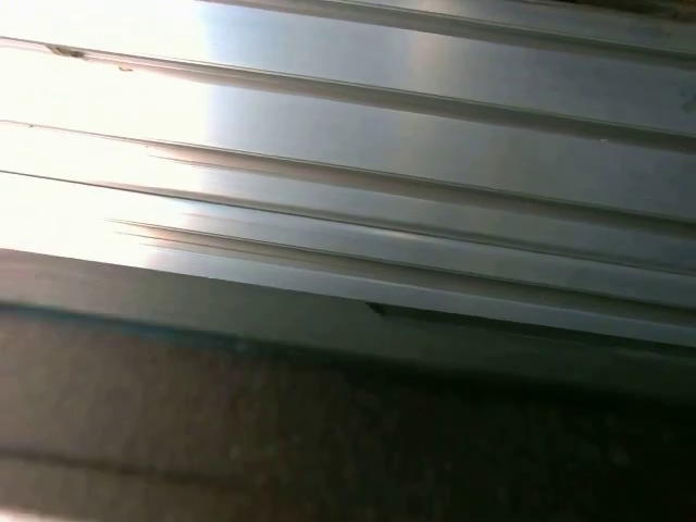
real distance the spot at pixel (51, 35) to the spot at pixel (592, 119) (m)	0.26
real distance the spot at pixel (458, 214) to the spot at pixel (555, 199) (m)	0.05
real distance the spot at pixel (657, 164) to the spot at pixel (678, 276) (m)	0.06
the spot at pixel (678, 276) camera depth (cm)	21
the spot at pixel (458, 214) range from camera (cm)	20
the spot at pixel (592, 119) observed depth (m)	0.20
